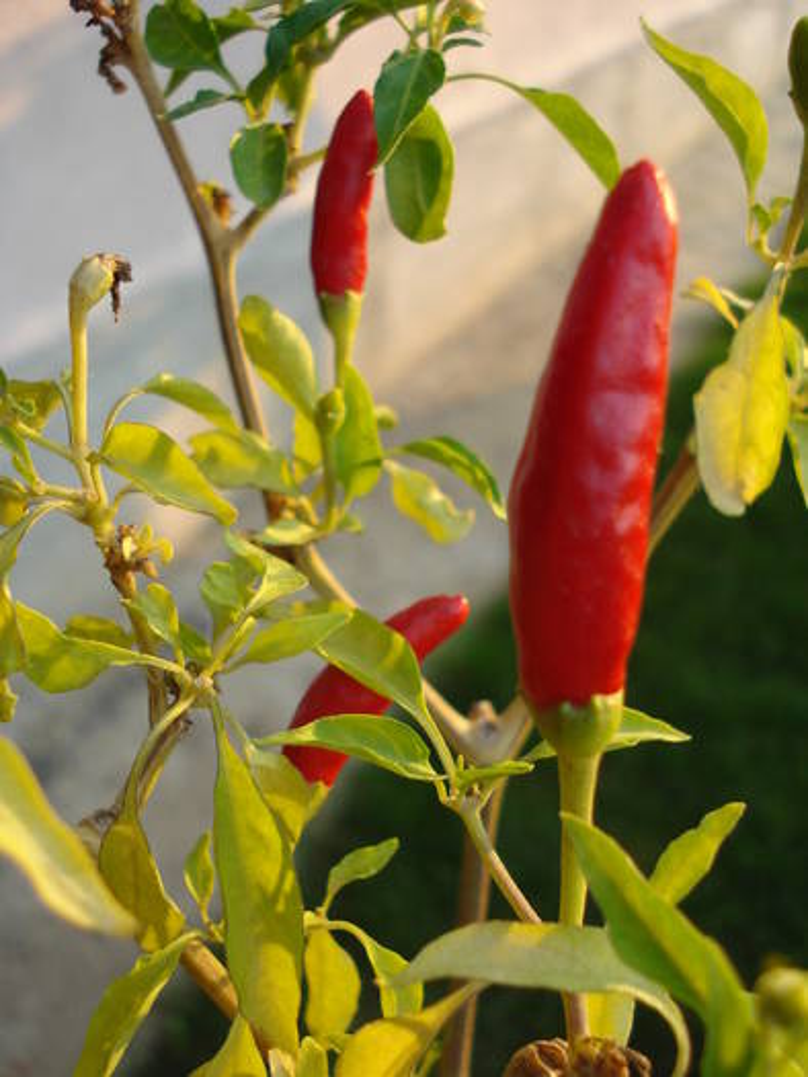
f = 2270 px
- gripper aperture needed for the large red chili pepper at <595, 454> (meters)? Tell me briefly.
- My estimate is 0.013 m.
- will need to grip the green leaf at <259, 901>, how wide is it
Measure in meters. Tell me briefly.
- It measures about 0.008 m.
- From the image, estimate how long the green leaf at <259, 901> really is. Measure in meters. Tell me briefly.
- I'd say 0.035 m.
